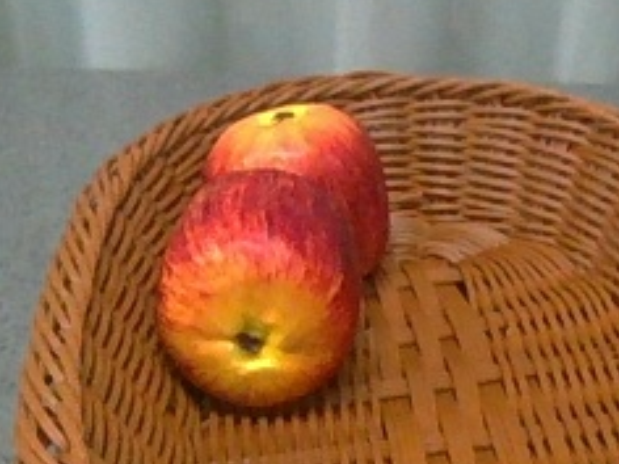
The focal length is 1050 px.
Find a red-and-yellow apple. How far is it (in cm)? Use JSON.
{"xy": [260, 284], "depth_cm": 31.3}
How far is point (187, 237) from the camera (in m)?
0.32
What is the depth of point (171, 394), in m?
0.33
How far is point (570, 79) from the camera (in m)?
0.68
